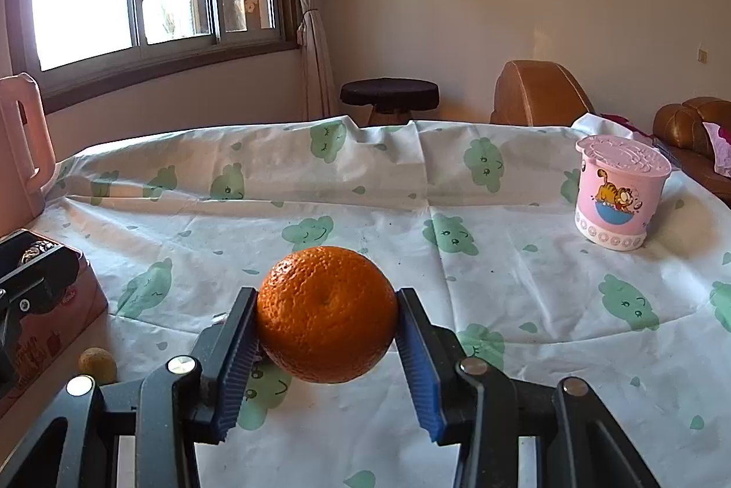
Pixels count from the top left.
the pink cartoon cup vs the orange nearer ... the orange
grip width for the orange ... 43 mm
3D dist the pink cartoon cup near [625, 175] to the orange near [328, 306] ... 283 mm
